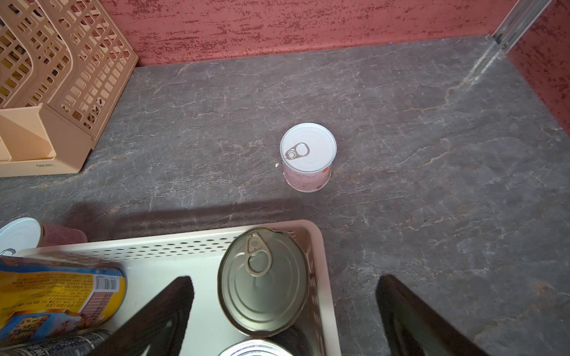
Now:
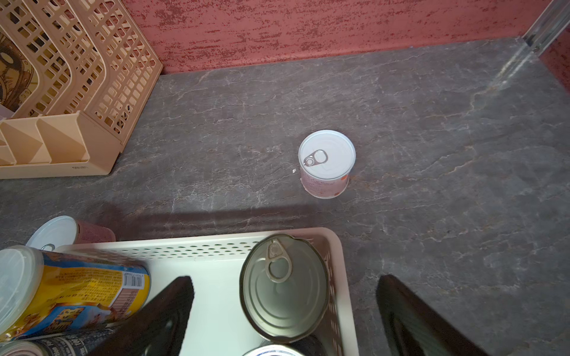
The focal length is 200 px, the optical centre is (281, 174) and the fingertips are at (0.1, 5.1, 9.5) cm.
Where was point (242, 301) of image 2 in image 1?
[220, 297]
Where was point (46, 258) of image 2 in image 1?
[2, 263]
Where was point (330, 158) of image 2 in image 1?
[311, 150]
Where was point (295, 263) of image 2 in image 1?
[275, 256]
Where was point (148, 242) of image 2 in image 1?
[121, 242]
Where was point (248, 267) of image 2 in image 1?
[226, 262]
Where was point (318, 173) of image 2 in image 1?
[300, 166]
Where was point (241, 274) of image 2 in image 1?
[219, 270]
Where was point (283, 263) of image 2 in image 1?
[262, 256]
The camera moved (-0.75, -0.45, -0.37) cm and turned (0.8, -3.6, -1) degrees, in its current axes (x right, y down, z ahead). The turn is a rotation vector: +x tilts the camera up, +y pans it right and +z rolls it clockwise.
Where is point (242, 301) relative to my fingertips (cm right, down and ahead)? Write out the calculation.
Same point in image 1: (220, 297)
Lens distortion: small
Without the rotation = (220, 297) rotated by (-0.8, 3.6, 1) degrees = (231, 298)
Parallax in x = 231 - 242 = -11 px
Pixels from centre = 231 - 281 = -50 px
Depth = (focal length × move right - pixels from centre × move ahead) / parallax = (200 × (-0.75) - (-50) × (-0.37)) / (-11) = (-150 - 18.5) / (-11) = -168.5 / (-11) = 15.3 cm
Right of the camera ≈ -3.0 cm
Down from the camera ≈ 9.1 cm
Offset = (right, down, depth) - fingertips = (-3.0, 9.1, 15.3) - (0.1, 5.1, 9.5) = (-3.1, 4.0, 5.8) cm
Between the fingers? no
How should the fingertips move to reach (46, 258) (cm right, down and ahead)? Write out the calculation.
Same point in image 1: (2, 263)
Lens distortion: small
Without the rotation = (2, 263) rotated by (-0.8, 3.6, 1) degrees = (33, 255)
Parallax in x = 33 - 46 = -13 px
Pixels from centre = 33 - 281 = -248 px
Depth = (focal length × move right - pixels from centre × move ahead) / parallax = (200 × (-0.75) - (-248) × (-0.37)) / (-13) = (-150 - 91.76) / (-13) = -241.76 / (-13) = 18.6 cm
Right of the camera ≈ -21.9 cm
Down from the camera ≈ 7.3 cm
Offset = (right, down, depth) - fingertips = (-21.9, 7.3, 18.6) - (0.1, 5.1, 9.5) = (-22.0, 2.2, 9.1) cm
Between the fingers? no
